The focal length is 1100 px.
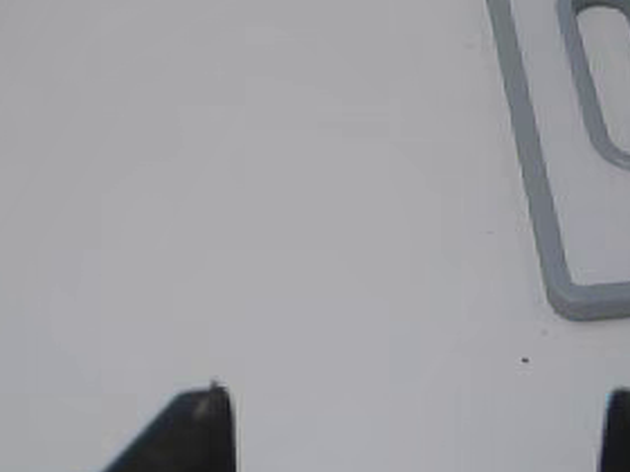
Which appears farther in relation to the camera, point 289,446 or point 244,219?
point 244,219

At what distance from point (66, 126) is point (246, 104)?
7.6 centimetres

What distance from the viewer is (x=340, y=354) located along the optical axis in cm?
39.0

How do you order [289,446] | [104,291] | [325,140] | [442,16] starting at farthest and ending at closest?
1. [442,16]
2. [325,140]
3. [104,291]
4. [289,446]

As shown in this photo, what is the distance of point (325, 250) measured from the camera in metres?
0.42

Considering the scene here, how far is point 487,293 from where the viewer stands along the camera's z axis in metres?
0.40

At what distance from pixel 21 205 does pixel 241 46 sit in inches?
4.60

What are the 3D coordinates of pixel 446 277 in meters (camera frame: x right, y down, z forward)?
(0.048, 0.015, 0.403)

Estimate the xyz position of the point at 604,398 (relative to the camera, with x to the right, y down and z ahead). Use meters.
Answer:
(0.097, 0.055, 0.368)

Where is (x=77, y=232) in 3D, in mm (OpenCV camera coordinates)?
(-91, -2, 436)

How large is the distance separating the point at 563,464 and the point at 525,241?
0.09 m

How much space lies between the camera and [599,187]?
1.350 ft

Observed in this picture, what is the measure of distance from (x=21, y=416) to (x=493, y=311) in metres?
0.17

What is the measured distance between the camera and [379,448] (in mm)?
367

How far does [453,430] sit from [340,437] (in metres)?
0.04

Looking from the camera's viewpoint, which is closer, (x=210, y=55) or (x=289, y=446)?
(x=289, y=446)

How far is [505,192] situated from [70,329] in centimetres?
16.9

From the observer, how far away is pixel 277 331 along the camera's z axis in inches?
15.68

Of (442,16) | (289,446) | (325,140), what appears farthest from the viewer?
(442,16)

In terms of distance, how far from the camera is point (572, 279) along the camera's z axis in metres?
0.39

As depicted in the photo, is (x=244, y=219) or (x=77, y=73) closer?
(x=244, y=219)

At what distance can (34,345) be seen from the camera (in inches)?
16.05

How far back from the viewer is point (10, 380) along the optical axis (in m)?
0.40
